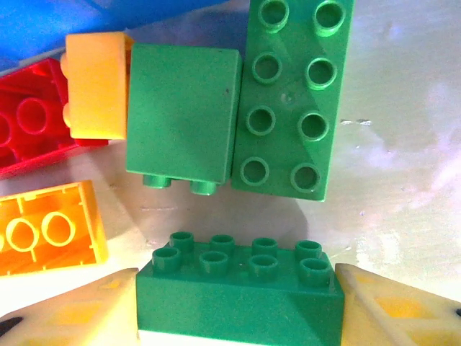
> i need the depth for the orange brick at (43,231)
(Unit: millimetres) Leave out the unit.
109
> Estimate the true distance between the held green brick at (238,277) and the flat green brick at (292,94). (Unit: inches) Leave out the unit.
2.3
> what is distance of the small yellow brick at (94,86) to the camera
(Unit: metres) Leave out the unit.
0.085
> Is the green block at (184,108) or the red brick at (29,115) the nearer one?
green block
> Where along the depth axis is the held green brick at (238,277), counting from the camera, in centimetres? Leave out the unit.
8.3
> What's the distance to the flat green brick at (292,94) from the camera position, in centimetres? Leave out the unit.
8.7
